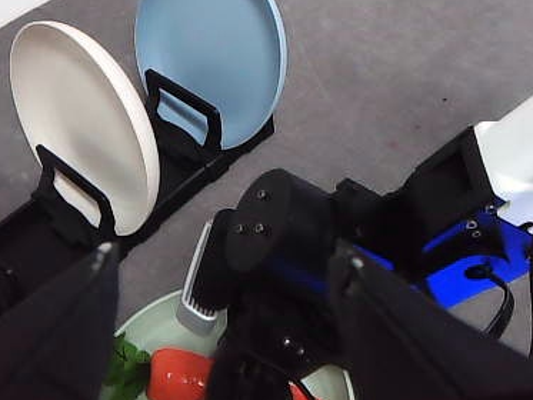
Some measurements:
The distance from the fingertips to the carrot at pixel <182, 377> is 37.8cm.
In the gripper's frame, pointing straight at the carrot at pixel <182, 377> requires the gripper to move down.
